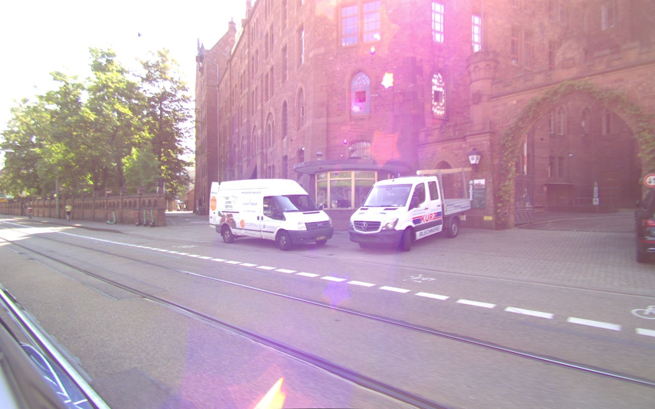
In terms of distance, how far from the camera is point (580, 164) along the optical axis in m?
24.4

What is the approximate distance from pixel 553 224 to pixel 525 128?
4825mm

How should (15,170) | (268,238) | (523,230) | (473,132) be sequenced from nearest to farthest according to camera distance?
(268,238)
(523,230)
(473,132)
(15,170)

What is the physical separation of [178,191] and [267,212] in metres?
33.4

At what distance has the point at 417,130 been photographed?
683 inches

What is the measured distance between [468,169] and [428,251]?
5.20 m

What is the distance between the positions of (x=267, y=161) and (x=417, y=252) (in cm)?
2074

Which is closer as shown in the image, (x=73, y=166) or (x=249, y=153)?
(x=249, y=153)

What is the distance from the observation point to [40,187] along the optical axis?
190ft

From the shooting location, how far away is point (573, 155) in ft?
77.9

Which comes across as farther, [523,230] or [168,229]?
[168,229]

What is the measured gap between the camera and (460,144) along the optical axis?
1576 centimetres

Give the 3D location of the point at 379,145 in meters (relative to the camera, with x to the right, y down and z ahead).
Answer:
(3.03, -3.00, 18.07)

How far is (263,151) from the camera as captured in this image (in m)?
29.6

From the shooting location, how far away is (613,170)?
78.4 feet

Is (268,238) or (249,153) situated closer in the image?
(268,238)

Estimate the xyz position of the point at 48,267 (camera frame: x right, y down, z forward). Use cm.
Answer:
(-685, 157, 853)

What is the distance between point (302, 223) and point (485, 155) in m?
8.71

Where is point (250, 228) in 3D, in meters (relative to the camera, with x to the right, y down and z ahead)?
(-2.72, 0.93, 12.90)

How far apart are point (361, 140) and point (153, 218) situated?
51.3 feet

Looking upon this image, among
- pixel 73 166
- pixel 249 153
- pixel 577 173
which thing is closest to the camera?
pixel 577 173

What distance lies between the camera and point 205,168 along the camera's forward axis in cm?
5411

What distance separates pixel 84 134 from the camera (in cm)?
3477
